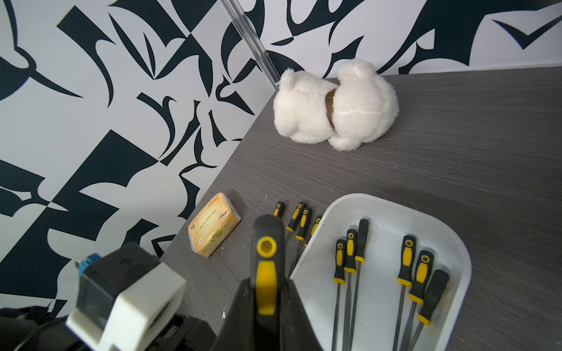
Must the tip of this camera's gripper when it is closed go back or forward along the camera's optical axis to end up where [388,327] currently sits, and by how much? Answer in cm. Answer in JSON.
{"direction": "forward", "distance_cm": 15.5}

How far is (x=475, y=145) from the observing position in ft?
0.98

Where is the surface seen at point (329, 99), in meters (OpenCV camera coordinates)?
(0.111, -0.136, 0.370)

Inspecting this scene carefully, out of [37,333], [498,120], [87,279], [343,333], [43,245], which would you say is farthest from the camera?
[43,245]

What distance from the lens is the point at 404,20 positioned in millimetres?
375

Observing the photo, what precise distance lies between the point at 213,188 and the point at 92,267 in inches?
21.66

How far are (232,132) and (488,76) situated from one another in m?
0.64

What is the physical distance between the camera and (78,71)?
1.455ft

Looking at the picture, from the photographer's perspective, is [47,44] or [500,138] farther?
[47,44]

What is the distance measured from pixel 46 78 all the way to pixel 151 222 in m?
0.41

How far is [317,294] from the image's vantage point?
0.31 m

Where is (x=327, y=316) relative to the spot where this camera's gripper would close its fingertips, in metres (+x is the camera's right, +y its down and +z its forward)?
(0.084, 0.143, 0.198)

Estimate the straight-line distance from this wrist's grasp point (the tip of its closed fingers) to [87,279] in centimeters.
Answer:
9.5

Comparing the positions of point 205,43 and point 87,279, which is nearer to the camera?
point 87,279

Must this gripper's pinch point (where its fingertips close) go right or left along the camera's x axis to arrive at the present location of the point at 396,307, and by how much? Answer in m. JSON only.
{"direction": "right", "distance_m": 0.163}

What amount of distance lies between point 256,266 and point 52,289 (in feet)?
2.52

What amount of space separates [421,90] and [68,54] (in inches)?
29.42

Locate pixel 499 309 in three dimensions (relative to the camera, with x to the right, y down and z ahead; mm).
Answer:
(248, 134, 213)

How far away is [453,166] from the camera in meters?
0.30

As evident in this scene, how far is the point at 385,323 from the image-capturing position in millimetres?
254

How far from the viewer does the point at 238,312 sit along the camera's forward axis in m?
0.07

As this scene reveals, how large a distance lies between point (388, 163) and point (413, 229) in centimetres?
13.3

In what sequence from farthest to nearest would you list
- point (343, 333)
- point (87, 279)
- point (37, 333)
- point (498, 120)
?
point (498, 120) → point (343, 333) → point (37, 333) → point (87, 279)

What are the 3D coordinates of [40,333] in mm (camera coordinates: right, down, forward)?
(-173, 110, 148)

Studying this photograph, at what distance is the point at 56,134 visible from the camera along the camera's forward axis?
45.1 centimetres

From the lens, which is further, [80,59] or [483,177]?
[80,59]

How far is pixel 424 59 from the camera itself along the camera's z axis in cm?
40.5
